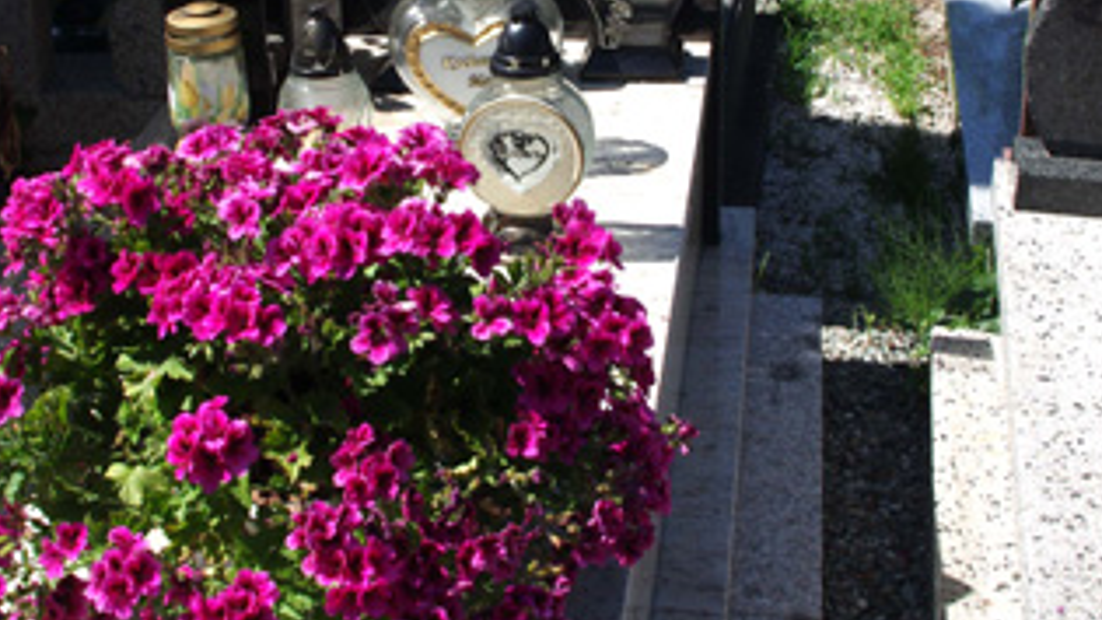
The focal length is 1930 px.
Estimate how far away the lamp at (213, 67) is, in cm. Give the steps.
Edge pixels: (193, 1), (212, 126)
Physical size ≈ 18.5 cm
Size in pixels = √((212 - 193)² + (126 - 1)²) = 126 px
Depth = focal length × physical size / size in pixels = 1930 × 18.5 / 126 = 283.4 cm
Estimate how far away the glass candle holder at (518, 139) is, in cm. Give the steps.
Edge pixels: (527, 1), (511, 248)
Physical size ≈ 29.3 cm
Size in pixels = √((527 - 511)² + (248 - 1)²) = 248 px
Depth = focal length × physical size / size in pixels = 1930 × 29.3 / 248 = 228.0 cm
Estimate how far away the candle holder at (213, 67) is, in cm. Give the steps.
Edge pixels: (193, 1), (212, 126)
Physical size ≈ 18.4 cm
Size in pixels = √((212 - 193)² + (126 - 1)²) = 126 px
Depth = focal length × physical size / size in pixels = 1930 × 18.4 / 126 = 281.8 cm
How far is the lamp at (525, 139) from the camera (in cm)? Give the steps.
Edge pixels: (525, 0), (514, 250)
Physical size ≈ 29.6 cm
Size in pixels = √((525 - 514)² + (250 - 0)²) = 250 px
Depth = focal length × physical size / size in pixels = 1930 × 29.6 / 250 = 228.5 cm
